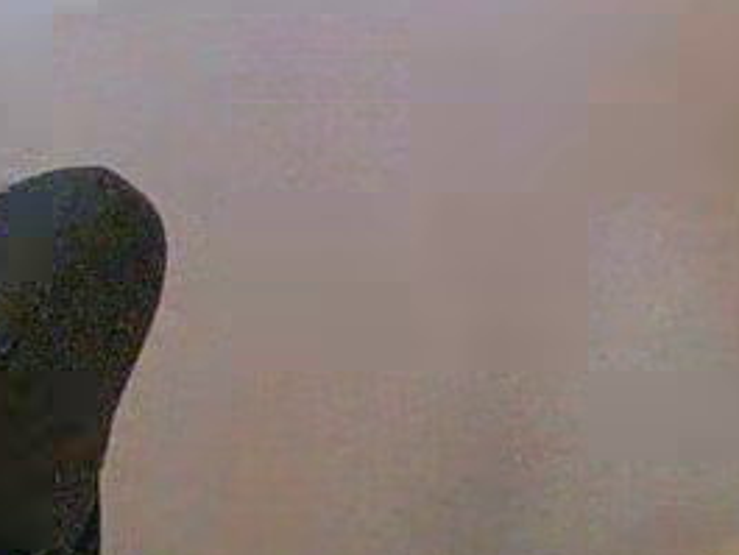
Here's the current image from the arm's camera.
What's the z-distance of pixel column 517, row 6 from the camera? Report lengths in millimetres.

~376 mm

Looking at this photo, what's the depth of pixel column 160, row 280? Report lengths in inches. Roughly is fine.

~4 in

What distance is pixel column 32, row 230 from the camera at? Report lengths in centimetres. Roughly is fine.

~9 cm

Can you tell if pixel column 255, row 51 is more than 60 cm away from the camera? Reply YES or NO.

NO

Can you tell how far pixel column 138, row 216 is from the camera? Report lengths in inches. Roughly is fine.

~4 in

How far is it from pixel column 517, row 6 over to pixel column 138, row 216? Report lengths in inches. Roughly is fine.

~12 in

